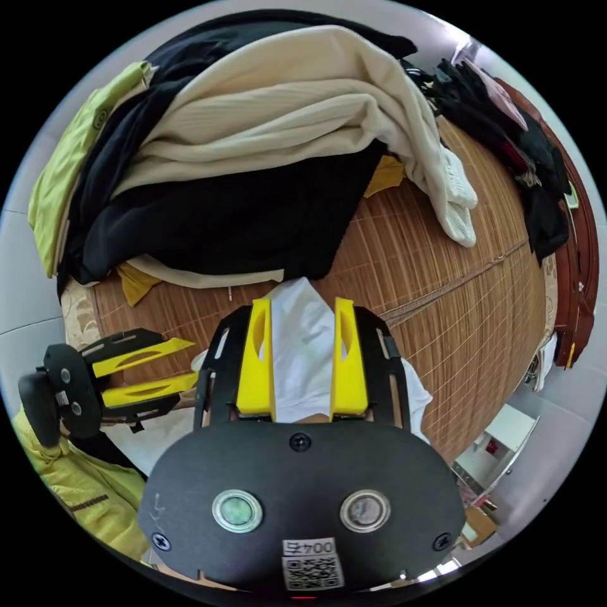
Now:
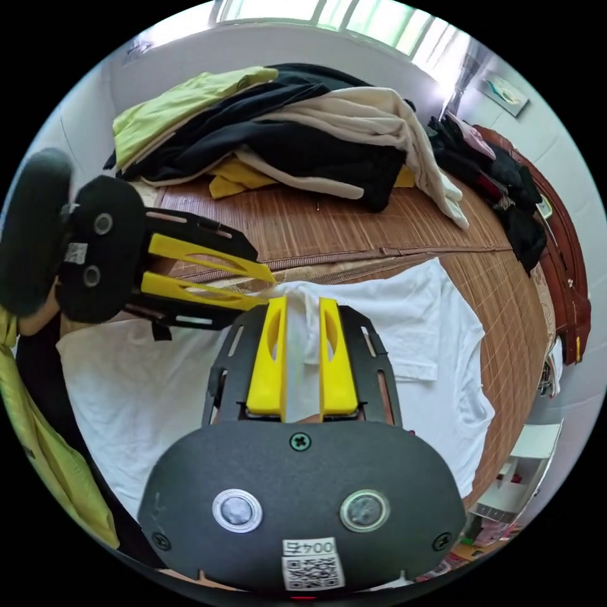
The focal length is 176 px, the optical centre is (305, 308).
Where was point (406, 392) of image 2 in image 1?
hidden
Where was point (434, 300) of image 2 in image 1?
hidden
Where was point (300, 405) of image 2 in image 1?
hidden
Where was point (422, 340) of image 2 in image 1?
hidden
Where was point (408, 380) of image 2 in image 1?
hidden
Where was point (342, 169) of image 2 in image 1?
[243, 244]
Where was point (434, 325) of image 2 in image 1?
hidden
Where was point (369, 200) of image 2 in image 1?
[296, 277]
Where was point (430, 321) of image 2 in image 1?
hidden
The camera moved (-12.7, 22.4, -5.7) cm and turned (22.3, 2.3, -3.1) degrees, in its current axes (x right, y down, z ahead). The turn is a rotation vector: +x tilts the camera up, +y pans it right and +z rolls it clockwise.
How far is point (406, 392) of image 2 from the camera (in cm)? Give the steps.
In image 1: hidden, so can't triangulate
Depth ≈ 20.0 cm
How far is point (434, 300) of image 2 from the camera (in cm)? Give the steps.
In image 1: hidden, so can't triangulate
Depth ≈ 23.5 cm
